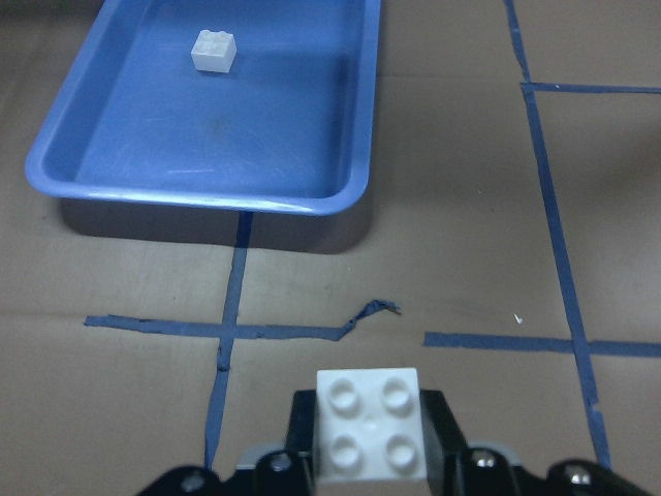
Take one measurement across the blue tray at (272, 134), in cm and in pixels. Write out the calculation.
True span ~ 26.4 cm
Opposite edges: (62, 88), (372, 109)
Apparent span = sqrt((372 - 62)**2 + (109 - 88)**2) = 311 px
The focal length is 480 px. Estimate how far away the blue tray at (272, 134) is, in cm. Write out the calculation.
Distance from the camera = focal length * true span / apparent span = 480 * 26.4 / 311 = 40.7 cm
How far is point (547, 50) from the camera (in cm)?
46.6
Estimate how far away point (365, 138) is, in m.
0.38
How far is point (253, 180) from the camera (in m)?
0.39
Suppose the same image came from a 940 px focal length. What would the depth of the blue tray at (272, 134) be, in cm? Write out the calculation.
Distance from the camera = focal length * true span / apparent span = 940 * 26.4 / 311 = 79.8 cm
